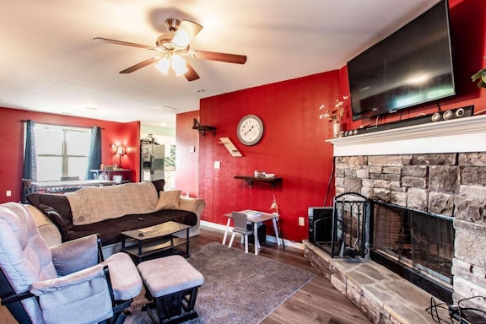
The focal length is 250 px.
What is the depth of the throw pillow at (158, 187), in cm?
448.0
